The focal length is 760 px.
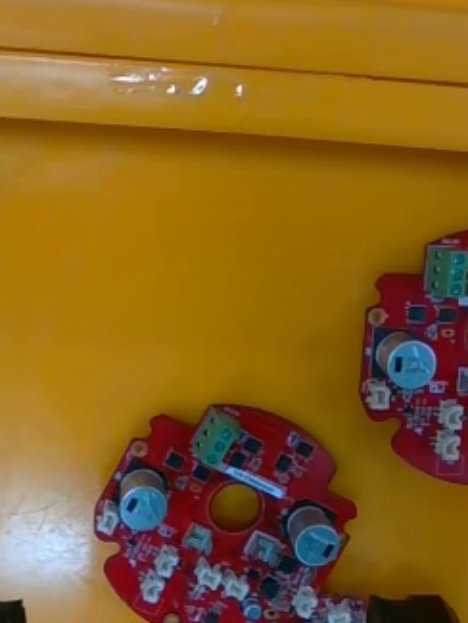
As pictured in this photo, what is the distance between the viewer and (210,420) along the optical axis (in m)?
0.267

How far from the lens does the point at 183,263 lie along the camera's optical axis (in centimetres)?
25.4

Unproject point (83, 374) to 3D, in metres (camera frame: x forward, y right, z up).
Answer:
(0.265, -0.053, -0.022)

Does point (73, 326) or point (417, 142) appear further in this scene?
point (73, 326)

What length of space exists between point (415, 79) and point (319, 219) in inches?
3.19

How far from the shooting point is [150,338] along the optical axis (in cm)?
26.2

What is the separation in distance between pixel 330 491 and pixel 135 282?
0.359ft

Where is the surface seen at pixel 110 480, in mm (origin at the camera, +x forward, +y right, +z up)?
(275, -45, -61)

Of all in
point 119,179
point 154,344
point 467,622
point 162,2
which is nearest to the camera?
point 162,2

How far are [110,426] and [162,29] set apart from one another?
0.152 meters

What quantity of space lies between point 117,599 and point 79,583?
0.017 m

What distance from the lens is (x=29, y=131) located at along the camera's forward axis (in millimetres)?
234

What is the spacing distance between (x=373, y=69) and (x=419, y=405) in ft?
0.431

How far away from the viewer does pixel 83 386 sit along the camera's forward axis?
267 millimetres

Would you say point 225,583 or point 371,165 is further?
point 225,583

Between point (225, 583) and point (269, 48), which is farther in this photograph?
point (225, 583)

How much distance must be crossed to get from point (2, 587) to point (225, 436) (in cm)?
11.3

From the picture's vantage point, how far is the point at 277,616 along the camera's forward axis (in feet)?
0.980

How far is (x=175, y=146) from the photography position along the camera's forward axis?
0.787ft

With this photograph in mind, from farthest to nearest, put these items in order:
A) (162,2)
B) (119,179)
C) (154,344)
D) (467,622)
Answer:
(467,622), (154,344), (119,179), (162,2)

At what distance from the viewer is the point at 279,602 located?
29.1 cm

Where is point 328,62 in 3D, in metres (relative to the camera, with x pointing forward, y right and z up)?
(0.173, 0.022, 0.058)

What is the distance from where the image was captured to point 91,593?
11.75 inches
